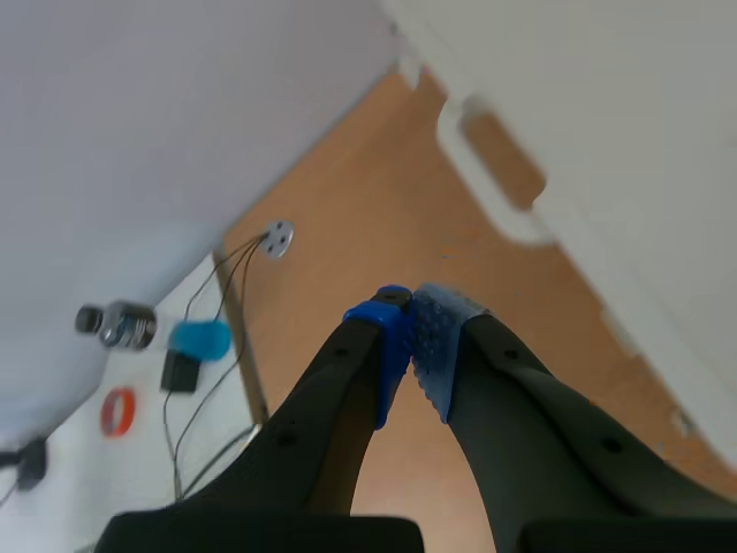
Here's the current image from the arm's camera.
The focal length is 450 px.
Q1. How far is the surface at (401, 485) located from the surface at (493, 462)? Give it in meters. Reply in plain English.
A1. In the real scene, the surface at (401, 485) and the surface at (493, 462) are separated by 0.470 m, point to point.

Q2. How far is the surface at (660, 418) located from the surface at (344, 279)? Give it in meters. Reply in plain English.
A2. In the real scene, the surface at (660, 418) and the surface at (344, 279) are separated by 0.402 m, point to point.

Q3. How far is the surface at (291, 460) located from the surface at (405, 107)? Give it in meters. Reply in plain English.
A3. In the real scene, the surface at (291, 460) and the surface at (405, 107) are separated by 0.658 m, point to point.

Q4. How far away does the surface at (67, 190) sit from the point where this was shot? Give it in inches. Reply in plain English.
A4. The distance between the lens and the surface at (67, 190) is 25.4 in.

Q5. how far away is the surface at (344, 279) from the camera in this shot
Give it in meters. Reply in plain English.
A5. The range from the camera to the surface at (344, 279) is 0.641 m.

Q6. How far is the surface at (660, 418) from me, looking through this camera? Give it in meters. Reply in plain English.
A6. The camera sees the surface at (660, 418) at a depth of 0.400 m.

